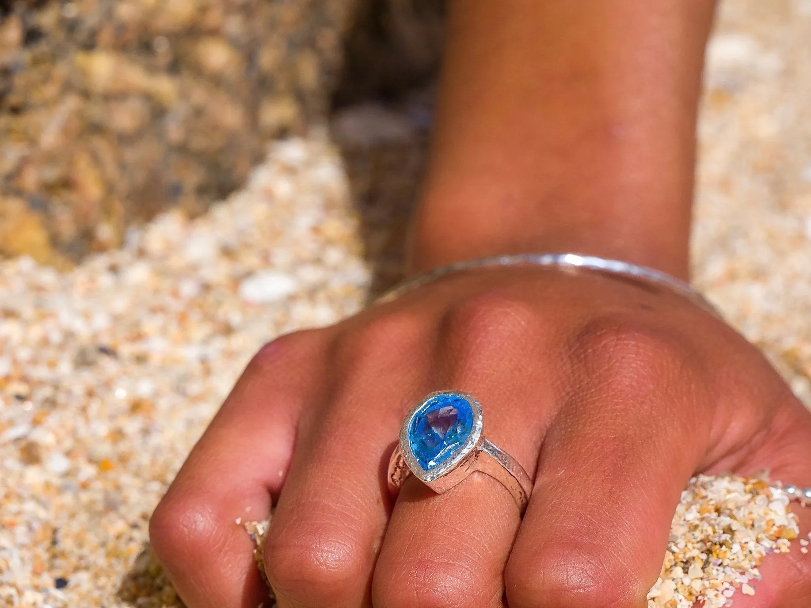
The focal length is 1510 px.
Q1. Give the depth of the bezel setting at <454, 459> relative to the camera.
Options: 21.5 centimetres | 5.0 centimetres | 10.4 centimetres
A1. 21.5 centimetres

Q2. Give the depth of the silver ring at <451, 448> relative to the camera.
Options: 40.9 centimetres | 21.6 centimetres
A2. 21.6 centimetres

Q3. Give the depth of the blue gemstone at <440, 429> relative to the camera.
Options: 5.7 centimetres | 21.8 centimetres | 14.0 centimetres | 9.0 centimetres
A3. 21.8 centimetres

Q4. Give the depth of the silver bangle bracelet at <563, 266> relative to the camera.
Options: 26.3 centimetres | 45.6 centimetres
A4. 26.3 centimetres

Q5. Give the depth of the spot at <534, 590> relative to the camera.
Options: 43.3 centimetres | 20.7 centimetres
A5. 20.7 centimetres

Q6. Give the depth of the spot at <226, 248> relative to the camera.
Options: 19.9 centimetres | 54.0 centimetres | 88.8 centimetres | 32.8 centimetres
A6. 32.8 centimetres

